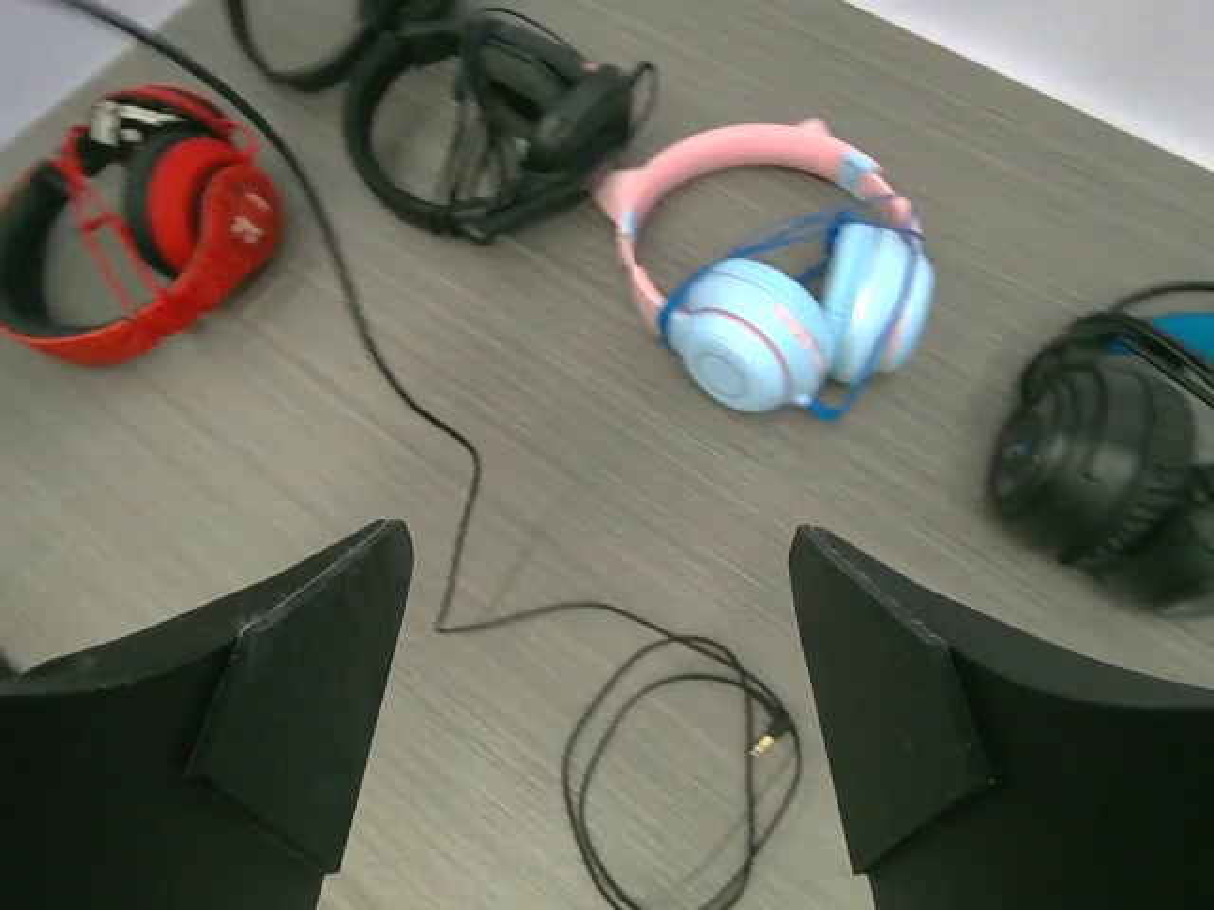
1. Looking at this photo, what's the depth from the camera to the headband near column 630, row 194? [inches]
18.5in
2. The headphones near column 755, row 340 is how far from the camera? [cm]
38.4cm
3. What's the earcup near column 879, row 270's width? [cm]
5.5cm
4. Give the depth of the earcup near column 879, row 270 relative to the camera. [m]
0.392m
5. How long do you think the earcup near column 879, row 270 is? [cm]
8.3cm
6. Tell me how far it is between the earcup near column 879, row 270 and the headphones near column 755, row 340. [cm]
7.8cm
